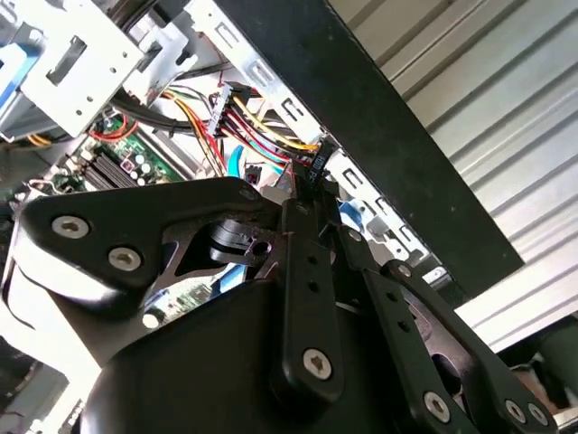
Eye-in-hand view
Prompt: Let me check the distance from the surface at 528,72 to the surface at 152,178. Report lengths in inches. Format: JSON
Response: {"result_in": 14.2}

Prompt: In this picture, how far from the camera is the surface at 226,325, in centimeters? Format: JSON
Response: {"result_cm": 7.0}

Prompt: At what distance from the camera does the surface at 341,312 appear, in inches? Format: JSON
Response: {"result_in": 3.6}

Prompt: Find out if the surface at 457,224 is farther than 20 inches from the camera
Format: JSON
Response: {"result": false}

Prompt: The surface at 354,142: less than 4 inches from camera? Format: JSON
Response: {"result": false}

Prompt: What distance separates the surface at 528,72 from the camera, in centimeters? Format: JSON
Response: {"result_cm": 31.5}

